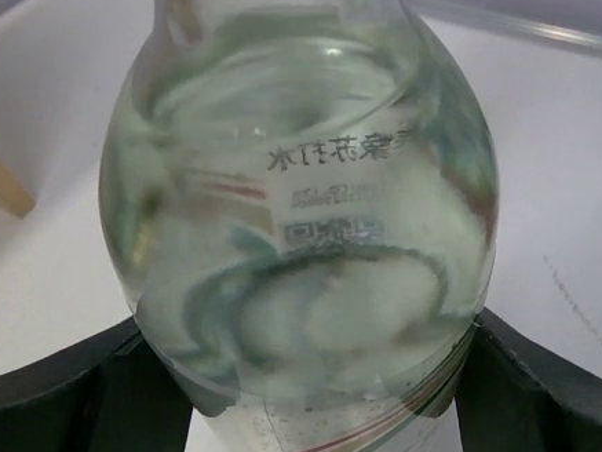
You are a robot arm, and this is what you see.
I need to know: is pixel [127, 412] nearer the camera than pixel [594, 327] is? yes
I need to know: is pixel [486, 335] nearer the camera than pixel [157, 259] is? no
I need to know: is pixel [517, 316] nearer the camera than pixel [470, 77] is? yes
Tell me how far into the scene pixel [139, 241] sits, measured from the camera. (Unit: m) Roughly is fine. 0.09
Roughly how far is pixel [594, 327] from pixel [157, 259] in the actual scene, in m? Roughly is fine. 0.29
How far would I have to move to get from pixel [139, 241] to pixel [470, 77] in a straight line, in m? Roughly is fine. 0.41
